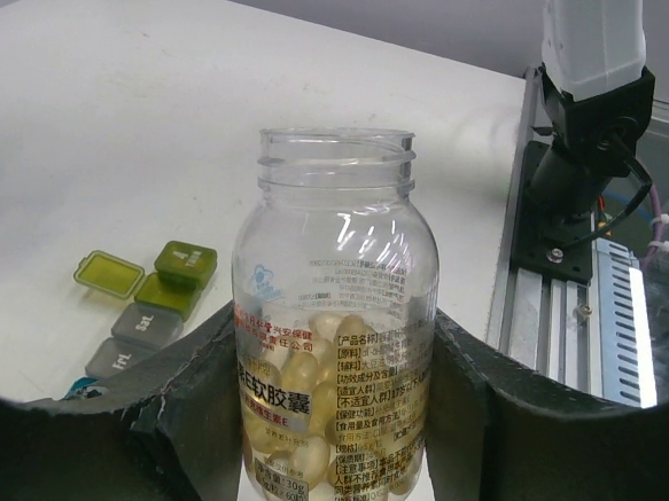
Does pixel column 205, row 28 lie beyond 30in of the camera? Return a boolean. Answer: false
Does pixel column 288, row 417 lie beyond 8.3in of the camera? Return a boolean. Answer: false
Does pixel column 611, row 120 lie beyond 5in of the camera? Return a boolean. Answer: true
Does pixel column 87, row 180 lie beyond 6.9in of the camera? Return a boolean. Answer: true
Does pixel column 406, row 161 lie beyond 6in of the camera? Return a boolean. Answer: false
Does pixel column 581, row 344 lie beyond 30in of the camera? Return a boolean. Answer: false
